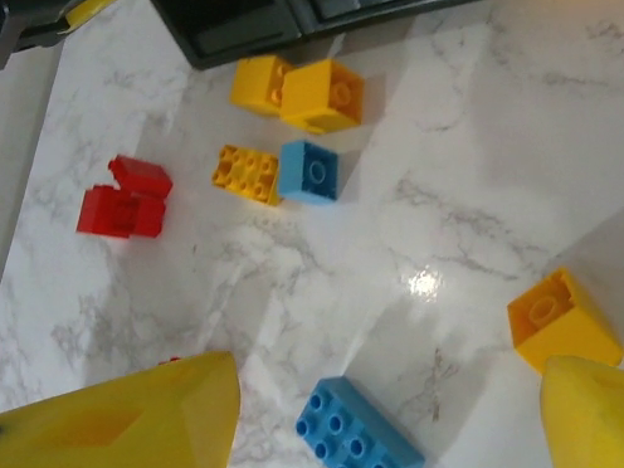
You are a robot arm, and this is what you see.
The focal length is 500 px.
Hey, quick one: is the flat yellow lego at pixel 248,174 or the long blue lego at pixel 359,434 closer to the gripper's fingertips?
The long blue lego.

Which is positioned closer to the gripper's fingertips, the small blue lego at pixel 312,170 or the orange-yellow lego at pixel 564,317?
The orange-yellow lego.

